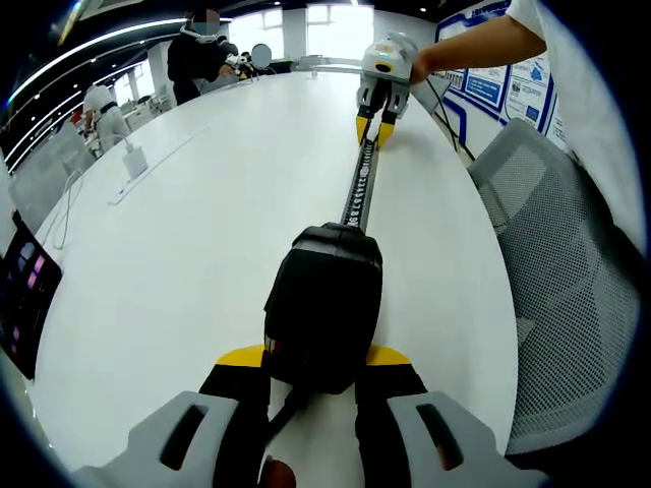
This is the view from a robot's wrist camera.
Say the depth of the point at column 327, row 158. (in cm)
roughly 29.6 cm
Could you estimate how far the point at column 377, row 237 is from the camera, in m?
roughly 0.199 m
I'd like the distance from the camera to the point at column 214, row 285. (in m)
roughly 0.164 m
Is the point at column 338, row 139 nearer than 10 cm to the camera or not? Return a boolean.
false
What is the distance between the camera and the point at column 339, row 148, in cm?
roughly 31.8 cm
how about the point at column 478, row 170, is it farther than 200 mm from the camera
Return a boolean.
true
